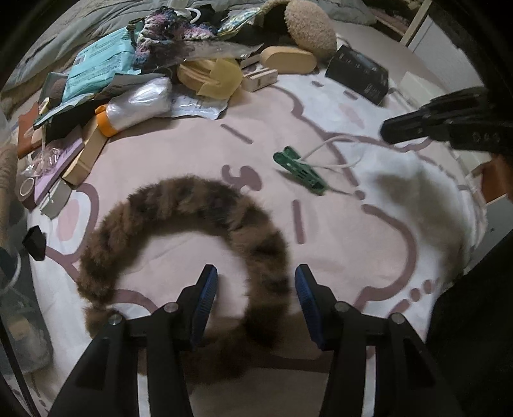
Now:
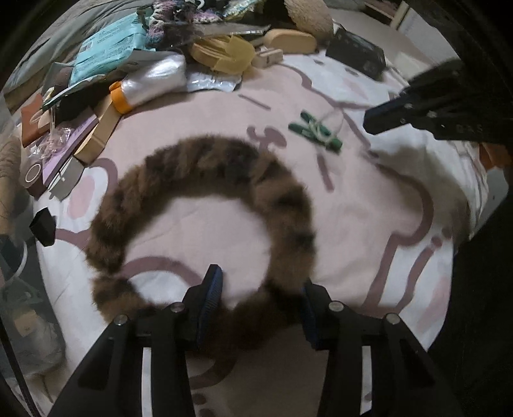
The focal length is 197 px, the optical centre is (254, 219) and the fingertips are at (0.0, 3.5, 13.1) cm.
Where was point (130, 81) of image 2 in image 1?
[114, 105]
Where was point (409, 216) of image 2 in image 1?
[388, 267]
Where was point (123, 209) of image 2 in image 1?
[110, 247]
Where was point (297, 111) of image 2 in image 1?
[280, 146]
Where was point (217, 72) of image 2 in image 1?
[203, 96]
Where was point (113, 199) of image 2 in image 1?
[100, 237]
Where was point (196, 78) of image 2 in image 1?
[182, 101]
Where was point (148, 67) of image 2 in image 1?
[131, 91]
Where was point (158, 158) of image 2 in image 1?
[141, 197]
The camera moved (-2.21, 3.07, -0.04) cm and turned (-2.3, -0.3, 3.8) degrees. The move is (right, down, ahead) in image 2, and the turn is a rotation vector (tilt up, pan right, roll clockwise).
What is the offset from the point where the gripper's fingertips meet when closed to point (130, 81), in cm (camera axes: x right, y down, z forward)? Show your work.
Same point in image 1: (114, 105)
Lens distortion: too large to triangulate
Estimated depth: about 13.6 cm
Right of the camera: about -12.9 cm
Down from the camera: about -14.4 cm
Offset = (right, down, depth) - fingertips = (-12.9, -14.4, 13.6) - (0.0, 3.5, 13.1) = (-12.9, -17.9, 0.5) cm
Between the fingers? no
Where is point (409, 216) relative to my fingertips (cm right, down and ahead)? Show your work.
Same point in image 1: (388, 267)
Lens distortion: too large to triangulate
Estimated depth: about 14.0 cm
Right of the camera: about 14.3 cm
Down from the camera: about -0.3 cm
Offset = (right, down, depth) - fingertips = (14.3, -0.3, 14.0) - (0.0, 3.5, 13.1) = (14.3, -3.8, 0.9) cm
Between the fingers? no
